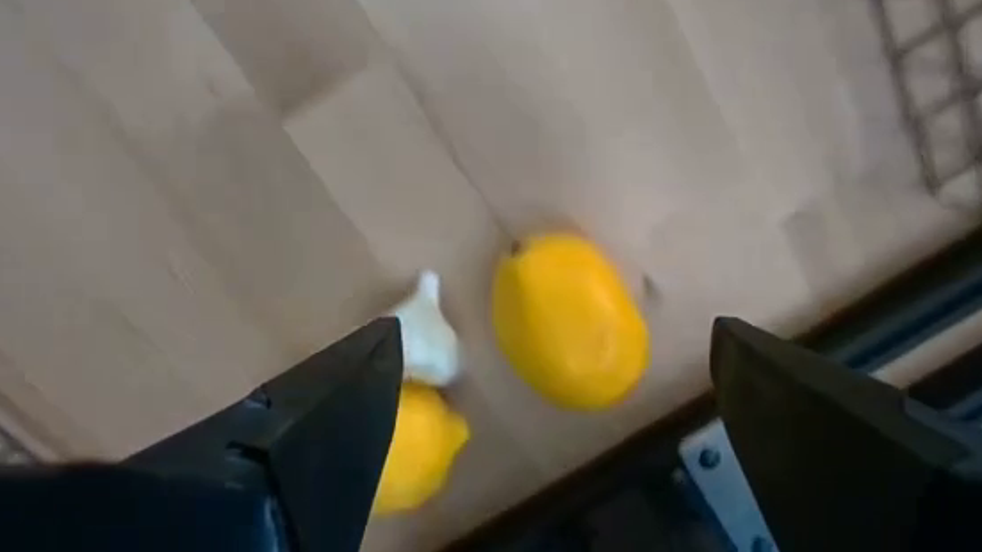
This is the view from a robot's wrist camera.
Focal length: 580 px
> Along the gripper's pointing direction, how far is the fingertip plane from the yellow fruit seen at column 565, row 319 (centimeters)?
7.4 cm.
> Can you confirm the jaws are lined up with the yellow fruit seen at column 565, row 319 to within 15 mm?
No.
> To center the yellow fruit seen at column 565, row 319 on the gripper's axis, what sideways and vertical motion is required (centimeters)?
0.8 cm right / 3.4 cm down.
